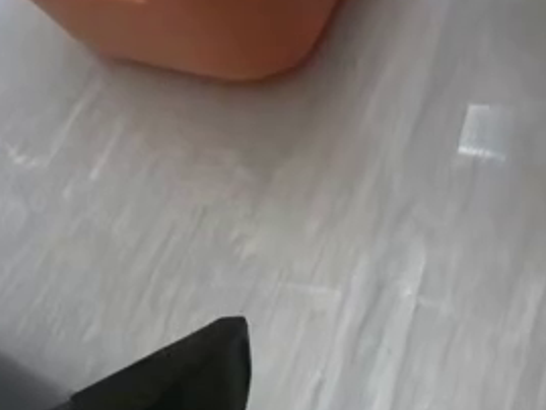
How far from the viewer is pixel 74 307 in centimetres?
25.5

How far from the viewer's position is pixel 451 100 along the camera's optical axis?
0.25 m

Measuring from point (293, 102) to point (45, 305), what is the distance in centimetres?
12.1

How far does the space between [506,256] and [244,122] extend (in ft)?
0.39

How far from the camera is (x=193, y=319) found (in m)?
0.24

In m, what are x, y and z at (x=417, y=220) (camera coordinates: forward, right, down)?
(0.233, 0.052, 0.005)

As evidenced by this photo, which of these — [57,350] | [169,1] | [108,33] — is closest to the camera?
[169,1]

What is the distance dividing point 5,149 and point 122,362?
0.12 metres

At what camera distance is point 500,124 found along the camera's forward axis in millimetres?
242

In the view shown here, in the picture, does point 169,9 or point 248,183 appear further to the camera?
point 248,183

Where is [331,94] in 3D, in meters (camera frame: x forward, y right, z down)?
(0.270, 0.025, -0.045)

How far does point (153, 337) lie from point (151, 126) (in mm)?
91

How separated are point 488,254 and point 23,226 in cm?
18.1

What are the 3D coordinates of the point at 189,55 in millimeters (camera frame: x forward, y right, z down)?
(264, -30, -57)

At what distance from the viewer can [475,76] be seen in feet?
0.84

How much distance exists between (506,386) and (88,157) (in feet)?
0.62

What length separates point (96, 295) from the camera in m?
0.26

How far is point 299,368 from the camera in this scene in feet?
0.72

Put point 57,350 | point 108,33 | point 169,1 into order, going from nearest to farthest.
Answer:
point 169,1 → point 57,350 → point 108,33

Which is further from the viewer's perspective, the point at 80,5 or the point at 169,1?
the point at 80,5

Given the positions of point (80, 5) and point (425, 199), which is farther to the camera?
point (80, 5)

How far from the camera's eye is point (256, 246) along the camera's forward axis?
0.809 feet

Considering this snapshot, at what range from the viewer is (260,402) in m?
0.22
